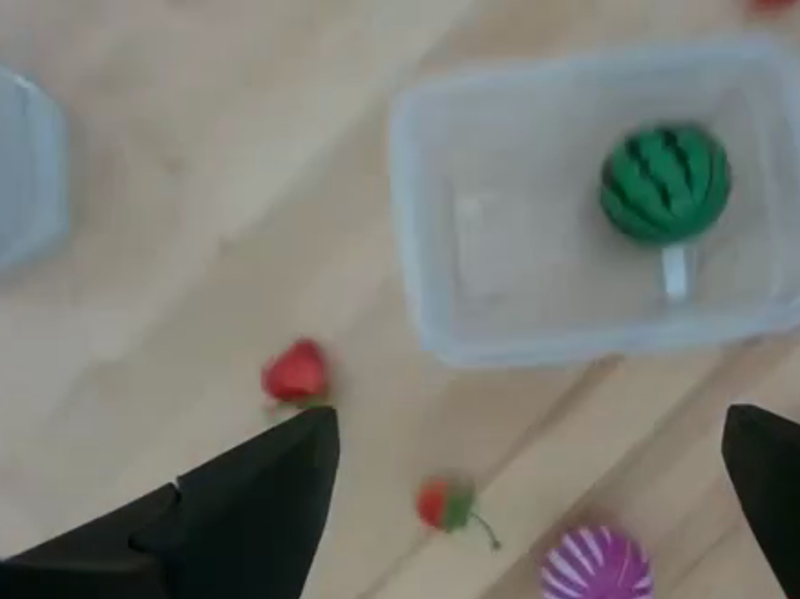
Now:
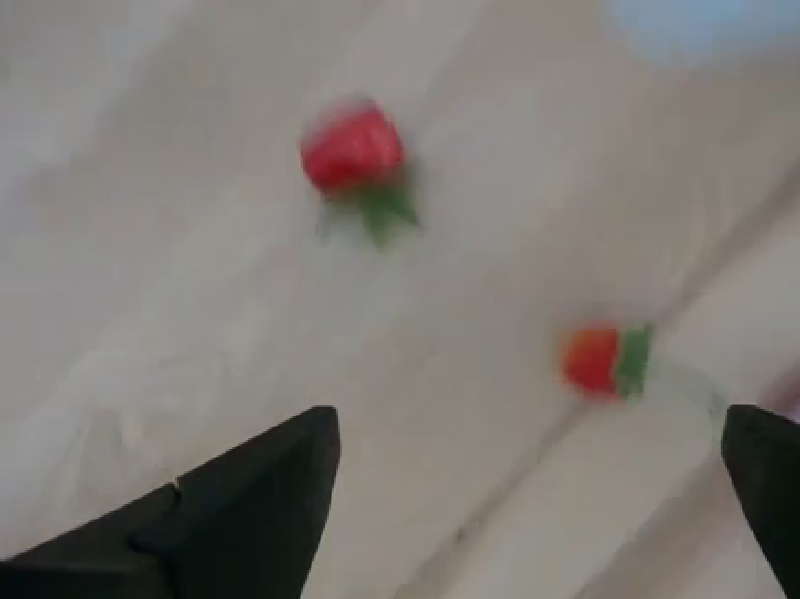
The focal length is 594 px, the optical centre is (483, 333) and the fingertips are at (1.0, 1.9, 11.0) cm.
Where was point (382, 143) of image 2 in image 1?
[311, 378]
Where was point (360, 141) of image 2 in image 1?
[299, 375]
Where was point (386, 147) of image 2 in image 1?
[314, 380]
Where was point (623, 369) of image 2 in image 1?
[451, 514]
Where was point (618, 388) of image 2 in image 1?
[448, 525]
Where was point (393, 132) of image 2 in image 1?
[320, 369]
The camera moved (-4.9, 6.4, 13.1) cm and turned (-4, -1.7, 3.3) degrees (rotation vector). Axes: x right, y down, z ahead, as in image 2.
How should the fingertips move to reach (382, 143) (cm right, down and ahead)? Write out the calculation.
In image 1: (311, 378)
Lens distortion: small
Corrected for the turn = (311, 378) rotated by (4, 1.7, -3.3) degrees = (332, 345)
Parallax in y = 345 - 143 = 202 px
Pixels from centre = 345 - 333 = 12 px
Depth = (focal length * move down - pixels from centre * move ahead) / parallax = (594 * 6.4 - 12 * 13.1) / 202 = (3801.6 - 157.2) / 202 = 3644.4 / 202 = 18.0 cm
Right of the camera = (x - centre x) * depth / focal length = (382 - 483) * 18.0 / 594 = -3.1 cm
Down from the camera = (y - centre y) * depth / focal length = (143 - 333) * 18.0 / 594 = -5.8 cm
Offset = (right, down, depth) - fingertips = (-3.1, -5.8, 18.0) - (1.0, 1.9, 11.0) = (-4.1, -7.7, 7.0) cm
Between the fingers? no
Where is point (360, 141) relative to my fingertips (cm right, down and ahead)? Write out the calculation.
In image 1: (299, 375)
Lens distortion: small
Corrected for the turn = (299, 375) rotated by (4, 1.7, -3.3) degrees = (320, 343)
Parallax in y = 343 - 141 = 202 px
Pixels from centre = 343 - 333 = 10 px
Depth = (focal length * move down - pixels from centre * move ahead) / parallax = (594 * 6.4 - 10 * 13.1) / 202 = (3801.6 - 131) / 202 = 3670.6 / 202 = 18.2 cm
Right of the camera = (x - centre x) * depth / focal length = (360 - 483) * 18.2 / 594 = -3.8 cm
Down from the camera = (y - centre y) * depth / focal length = (141 - 333) * 18.2 / 594 = -5.9 cm
Offset = (right, down, depth) - fingertips = (-3.8, -5.9, 18.2) - (1.0, 1.9, 11.0) = (-4.8, -7.8, 7.2) cm
Between the fingers? no
